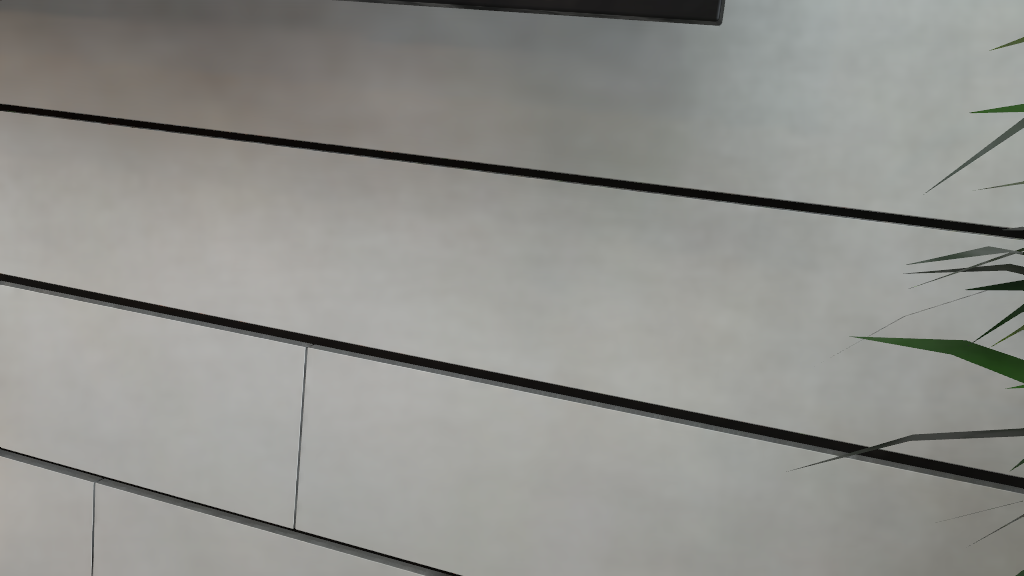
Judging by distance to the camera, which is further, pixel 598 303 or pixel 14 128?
pixel 14 128

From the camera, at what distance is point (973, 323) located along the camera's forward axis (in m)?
0.57

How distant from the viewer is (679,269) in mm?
626

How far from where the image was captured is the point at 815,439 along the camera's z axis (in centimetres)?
62.2

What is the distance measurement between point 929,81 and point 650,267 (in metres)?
0.22

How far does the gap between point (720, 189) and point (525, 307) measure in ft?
0.56

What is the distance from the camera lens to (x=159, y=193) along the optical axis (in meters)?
0.76

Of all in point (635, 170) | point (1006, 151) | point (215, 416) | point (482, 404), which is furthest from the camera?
point (215, 416)

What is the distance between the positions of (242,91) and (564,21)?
0.919ft

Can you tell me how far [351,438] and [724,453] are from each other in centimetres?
30.7

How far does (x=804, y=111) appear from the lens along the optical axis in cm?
58.5

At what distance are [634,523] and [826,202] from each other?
276 mm

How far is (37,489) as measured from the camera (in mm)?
857

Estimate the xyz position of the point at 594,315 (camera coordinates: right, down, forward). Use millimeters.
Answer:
(62, 21, 651)

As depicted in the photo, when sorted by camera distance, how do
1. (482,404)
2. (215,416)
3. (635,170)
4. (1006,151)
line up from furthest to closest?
1. (215,416)
2. (482,404)
3. (635,170)
4. (1006,151)

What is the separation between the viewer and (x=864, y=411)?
23.56 inches

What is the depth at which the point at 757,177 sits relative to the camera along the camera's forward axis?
0.60 m

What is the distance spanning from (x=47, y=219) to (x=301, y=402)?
30.6 cm

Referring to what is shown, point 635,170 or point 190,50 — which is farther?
point 190,50

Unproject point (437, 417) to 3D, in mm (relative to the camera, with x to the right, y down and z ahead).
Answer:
(-60, 105, 705)

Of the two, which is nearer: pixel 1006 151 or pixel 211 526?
pixel 1006 151

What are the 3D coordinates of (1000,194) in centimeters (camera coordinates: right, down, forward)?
(31.2, -6.0, 55.4)

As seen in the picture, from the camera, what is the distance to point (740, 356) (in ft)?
2.04
